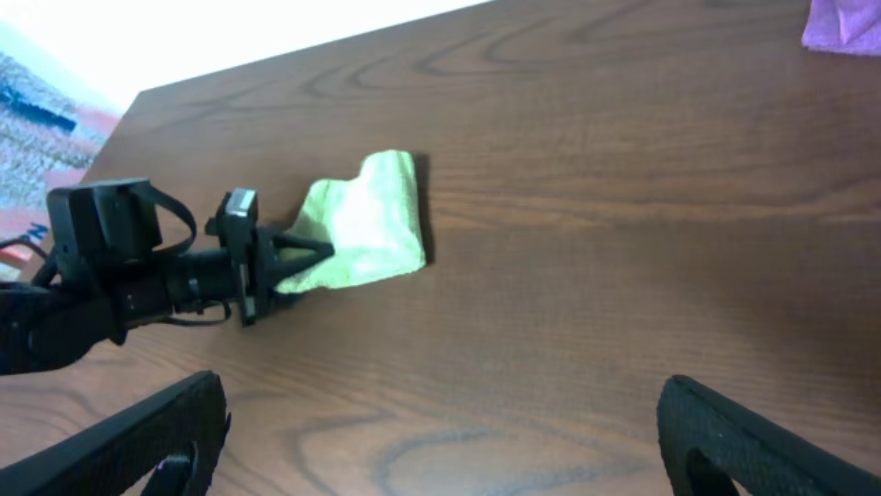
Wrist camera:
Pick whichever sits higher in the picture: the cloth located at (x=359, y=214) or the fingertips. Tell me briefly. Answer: In the picture, the cloth located at (x=359, y=214) appears higher than the fingertips.
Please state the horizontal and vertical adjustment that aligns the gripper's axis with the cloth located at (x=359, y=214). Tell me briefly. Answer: Shift 8.2 cm to the left and 9.1 cm down.
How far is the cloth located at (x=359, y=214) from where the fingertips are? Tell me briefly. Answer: About 38.1 cm.
